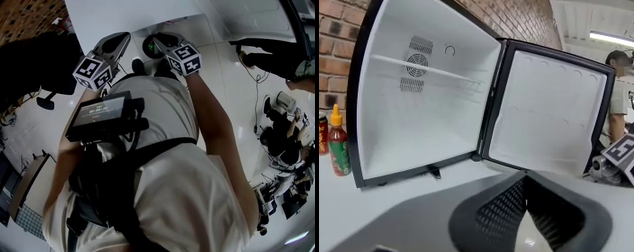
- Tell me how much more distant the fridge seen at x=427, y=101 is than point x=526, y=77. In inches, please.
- Around 5.8 in, I think.
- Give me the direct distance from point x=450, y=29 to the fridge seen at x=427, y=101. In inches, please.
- approx 11.3 in
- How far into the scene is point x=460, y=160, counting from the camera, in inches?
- Close to 20.7 in.
